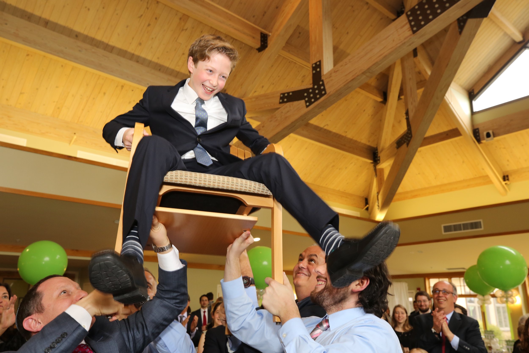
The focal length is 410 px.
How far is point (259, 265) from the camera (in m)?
3.398
